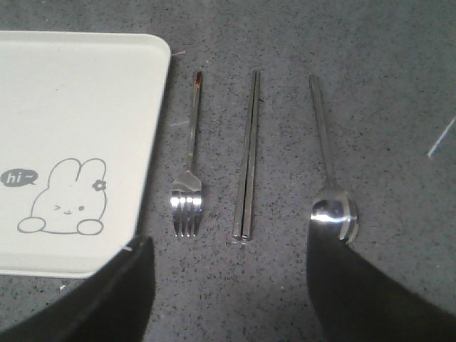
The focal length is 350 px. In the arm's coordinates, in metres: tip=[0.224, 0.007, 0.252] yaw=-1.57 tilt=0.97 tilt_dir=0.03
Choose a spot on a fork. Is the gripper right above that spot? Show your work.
Fork: pixel (186, 192)
Where the gripper would land: (244, 334)
Offset right in the picture ≈ -0.044 m
Offset up in the picture ≈ 0.104 m
Picture right, in the arm's axes = (cos(yaw), sin(yaw)) = (cos(-1.57), sin(-1.57)) = (0.001, -1.000)
Picture up, in the arm's axes = (-sin(yaw), cos(yaw)) = (1.000, 0.001)
Move = offset right · picture right + offset up · picture up = -0.044 · (0.001, -1.000) + 0.104 · (1.000, 0.001) = (0.104, 0.044) m
Goal = tip + move = (0.224, 0.007) + (0.104, 0.044) = (0.328, 0.051) m
Distance to move = √(0.104² + 0.044²) = 0.113 m
Lined up (within 0.02 m)? 0.113 ≥ 0.02, so no
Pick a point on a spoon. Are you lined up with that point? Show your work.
Spoon: pixel (335, 210)
Where the gripper would land: (244, 334)
Offset right in the picture ≈ 0.075 m
Offset up in the picture ≈ 0.088 m
Picture right, in the arm's axes = (cos(yaw), sin(yaw)) = (cos(-1.57), sin(-1.57)) = (0.001, -1.000)
Picture up, in the arm's axes = (-sin(yaw), cos(yaw)) = (1.000, 0.001)
Move = offset right · picture right + offset up · picture up = 0.075 · (0.001, -1.000) + 0.088 · (1.000, 0.001) = (0.088, -0.075) m
Goal = tip + move = (0.224, 0.007) + (0.088, -0.075) = (0.312, -0.068) m
Distance to move = √(0.088² + (-0.075)²) = 0.116 m
Lined up (within 0.02 m)? 0.116 ≥ 0.02, so no
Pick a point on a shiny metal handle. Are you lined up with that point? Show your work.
Shiny metal handle: pixel (314, 81)
Where the gripper would land: (244, 334)
Offset right in the picture ≈ 0.080 m
Offset up in the picture ≈ 0.234 m
Picture right, in the arm's axes = (cos(yaw), sin(yaw)) = (cos(-1.57), sin(-1.57)) = (0.001, -1.000)
Picture up, in the arm's axes = (-sin(yaw), cos(yaw)) = (1.000, 0.001)
Move = offset right · picture right + offset up · picture up = 0.080 · (0.001, -1.000) + 0.234 · (1.000, 0.001) = (0.234, -0.080) m
Goal = tip + move = (0.224, 0.007) + (0.234, -0.080) = (0.458, -0.073) m
Distance to move = √(0.234² + (-0.080)²) = 0.247 m
Lined up (within 0.02 m)? 0.247 ≥ 0.02, so no
